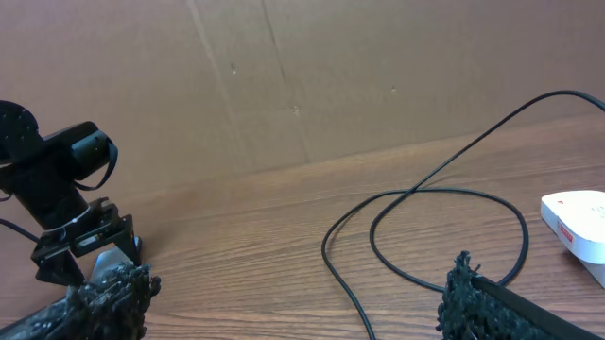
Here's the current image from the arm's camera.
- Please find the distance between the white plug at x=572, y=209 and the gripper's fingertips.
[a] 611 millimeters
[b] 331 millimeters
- b
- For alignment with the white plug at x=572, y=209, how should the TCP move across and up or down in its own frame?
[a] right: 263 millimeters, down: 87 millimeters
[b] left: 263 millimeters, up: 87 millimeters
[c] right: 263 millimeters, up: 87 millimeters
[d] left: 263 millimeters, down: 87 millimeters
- a
